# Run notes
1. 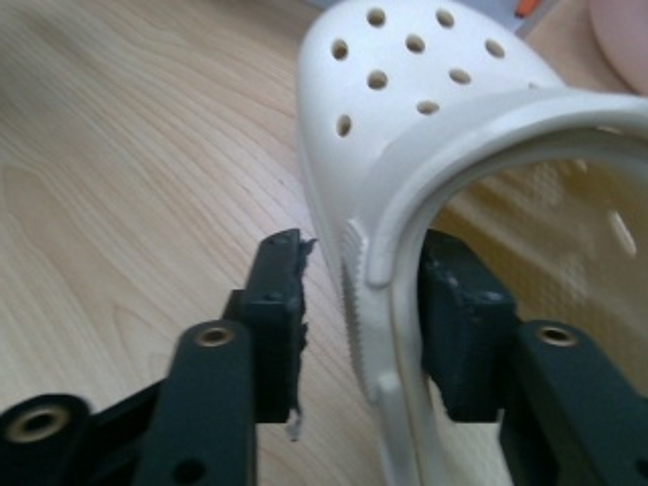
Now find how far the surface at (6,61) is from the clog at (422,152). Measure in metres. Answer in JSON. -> {"estimate_m": 0.339}
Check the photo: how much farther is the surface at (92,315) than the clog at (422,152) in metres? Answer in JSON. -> {"estimate_m": 0.115}
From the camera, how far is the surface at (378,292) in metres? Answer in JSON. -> {"estimate_m": 0.084}
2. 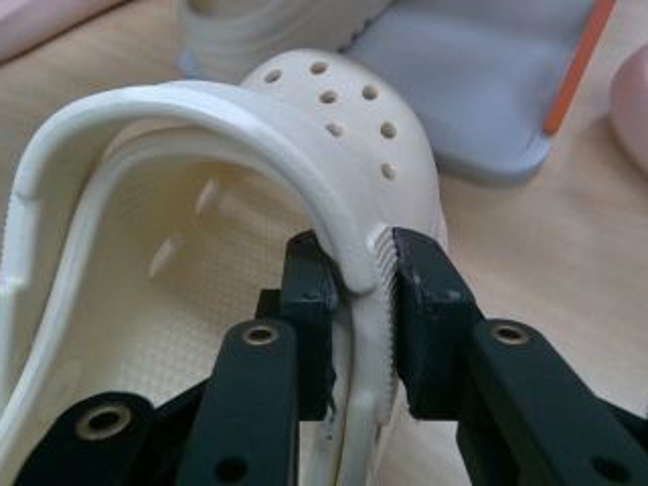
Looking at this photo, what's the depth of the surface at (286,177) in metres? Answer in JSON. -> {"estimate_m": 0.085}
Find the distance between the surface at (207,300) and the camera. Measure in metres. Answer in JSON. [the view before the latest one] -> {"estimate_m": 0.192}
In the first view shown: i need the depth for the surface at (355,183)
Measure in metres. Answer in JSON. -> {"estimate_m": 0.109}
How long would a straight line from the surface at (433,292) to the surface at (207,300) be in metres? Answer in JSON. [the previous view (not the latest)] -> {"estimate_m": 0.131}
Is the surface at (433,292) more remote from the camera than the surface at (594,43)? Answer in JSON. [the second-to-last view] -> {"estimate": false}
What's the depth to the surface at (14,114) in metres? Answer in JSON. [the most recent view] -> {"estimate_m": 0.315}
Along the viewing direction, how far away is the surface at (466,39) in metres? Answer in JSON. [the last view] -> {"estimate_m": 0.268}
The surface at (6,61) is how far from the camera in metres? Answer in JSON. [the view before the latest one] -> {"estimate_m": 0.300}
